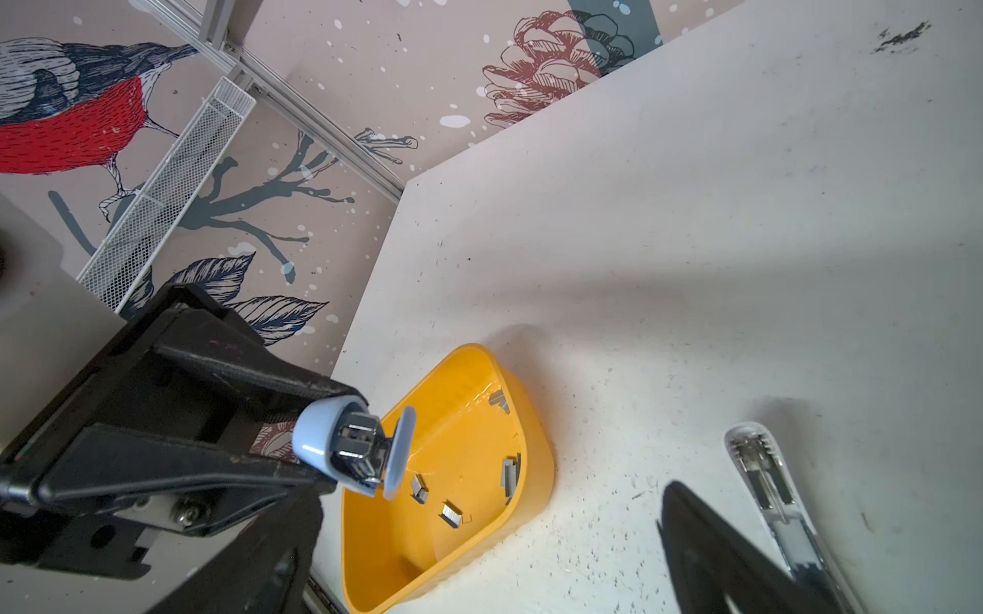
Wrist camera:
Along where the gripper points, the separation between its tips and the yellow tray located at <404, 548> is 6.5 inches.
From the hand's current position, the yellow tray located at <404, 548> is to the left.
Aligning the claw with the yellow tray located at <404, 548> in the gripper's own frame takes 3.6 inches to the left and 12.3 inches down.
